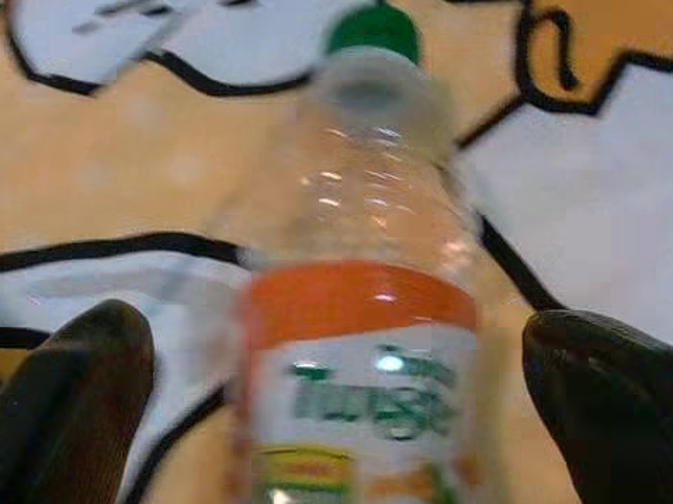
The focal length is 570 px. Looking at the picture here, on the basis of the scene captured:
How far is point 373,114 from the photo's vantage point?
15.6 cm

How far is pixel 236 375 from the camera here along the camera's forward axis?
0.122m

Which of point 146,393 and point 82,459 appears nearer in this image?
point 82,459

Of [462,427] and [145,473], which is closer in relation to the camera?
[462,427]

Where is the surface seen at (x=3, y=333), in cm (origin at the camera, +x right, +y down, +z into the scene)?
(-9.8, 2.4, 16.1)

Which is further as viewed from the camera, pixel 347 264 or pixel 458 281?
pixel 458 281

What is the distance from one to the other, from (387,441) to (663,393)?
0.047 metres

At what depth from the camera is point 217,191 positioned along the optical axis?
0.172 metres

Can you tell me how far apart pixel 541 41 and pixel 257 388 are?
0.145 meters

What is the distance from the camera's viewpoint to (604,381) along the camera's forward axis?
8.0 centimetres

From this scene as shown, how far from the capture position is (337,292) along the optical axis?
11.6 cm

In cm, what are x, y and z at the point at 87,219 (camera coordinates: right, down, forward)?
(-7.9, -1.0, 17.7)

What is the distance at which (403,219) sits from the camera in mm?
138

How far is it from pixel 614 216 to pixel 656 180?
0.053 feet

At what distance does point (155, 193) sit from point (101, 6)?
0.130 meters

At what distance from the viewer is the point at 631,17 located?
0.618 ft

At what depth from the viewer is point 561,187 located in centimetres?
15.9

